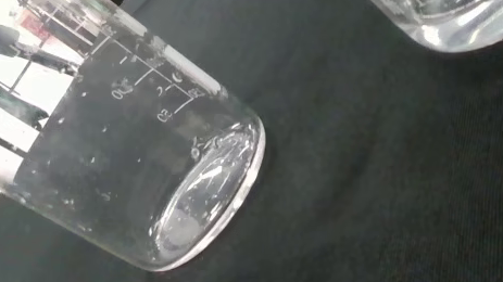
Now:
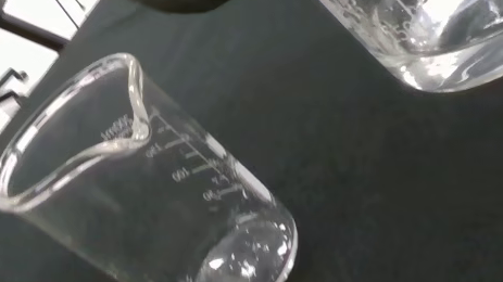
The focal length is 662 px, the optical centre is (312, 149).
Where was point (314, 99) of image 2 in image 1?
[292, 3]
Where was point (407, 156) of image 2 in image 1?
hidden
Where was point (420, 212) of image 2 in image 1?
[400, 59]
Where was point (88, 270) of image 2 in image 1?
[73, 247]
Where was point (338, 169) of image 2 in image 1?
[312, 56]
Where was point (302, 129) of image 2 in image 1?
[279, 36]
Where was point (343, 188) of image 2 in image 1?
[317, 71]
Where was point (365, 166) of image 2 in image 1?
[341, 41]
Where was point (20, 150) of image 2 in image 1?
out of view
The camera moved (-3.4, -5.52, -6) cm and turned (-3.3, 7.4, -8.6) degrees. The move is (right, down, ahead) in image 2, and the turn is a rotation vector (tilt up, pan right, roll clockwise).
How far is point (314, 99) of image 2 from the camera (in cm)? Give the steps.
Match in image 1: (292, 3)
Lens distortion: small
With the camera's turn undone = (292, 3) rotated by (3.3, -7.4, 8.6) degrees = (231, -47)
Shift in y = -47 - 99 = -146 px
Pixels from centre = -47 - 149 = -196 px
Depth = (focal length * move down - pixels from centre * move ahead) / shift = (662 * (-5.52) - (-196) * (-6)) / (-146) = (-3654.24 - 1176) / (-146) = -4830.24 / (-146) = 33.1 cm
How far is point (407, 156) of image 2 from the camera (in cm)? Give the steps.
Match in image 1: hidden, so can't triangulate
Depth: about 26.3 cm
